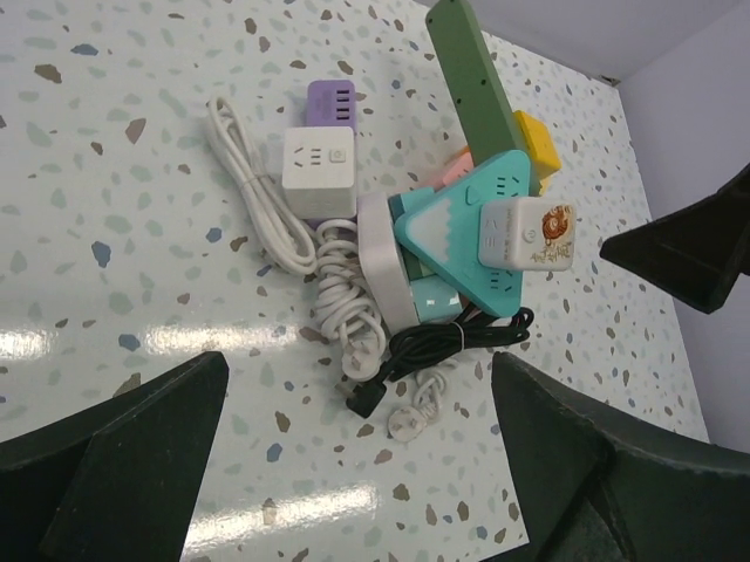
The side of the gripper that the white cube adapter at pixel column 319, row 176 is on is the left.
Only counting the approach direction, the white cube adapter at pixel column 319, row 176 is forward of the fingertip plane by 23cm.
